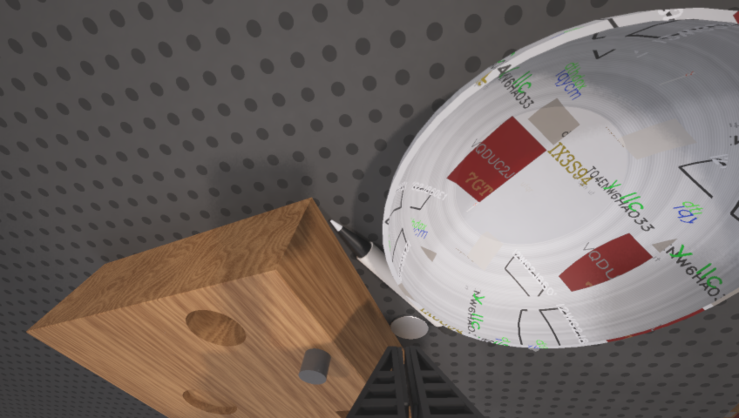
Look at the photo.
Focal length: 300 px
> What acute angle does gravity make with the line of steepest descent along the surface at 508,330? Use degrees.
12 degrees
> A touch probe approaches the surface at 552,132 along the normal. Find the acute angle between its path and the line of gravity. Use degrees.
0 degrees
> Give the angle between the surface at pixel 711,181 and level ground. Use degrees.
45 degrees
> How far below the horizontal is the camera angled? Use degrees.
55 degrees
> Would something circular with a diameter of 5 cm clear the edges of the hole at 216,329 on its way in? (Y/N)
N
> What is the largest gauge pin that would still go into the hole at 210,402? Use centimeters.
3 cm
